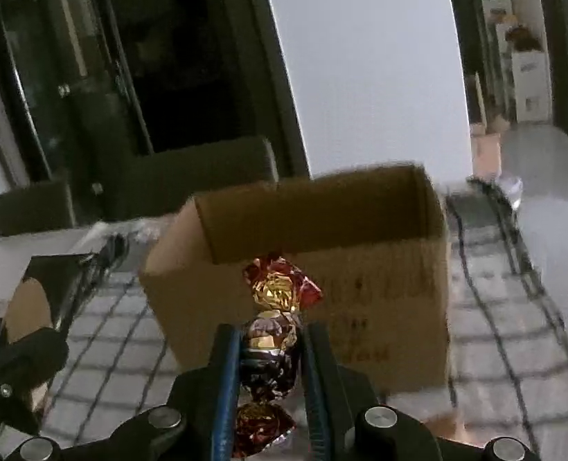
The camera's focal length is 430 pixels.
> So how far away from us is the spot at x=133, y=122 in this picture?
Roughly 1.72 m from the viewpoint.
> So how far away from us is the spot at x=118, y=296 in this picture?
Roughly 0.59 m from the viewpoint.
> Relative to the camera, is the spot at x=483, y=132 nearer than the spot at x=242, y=10?
No.
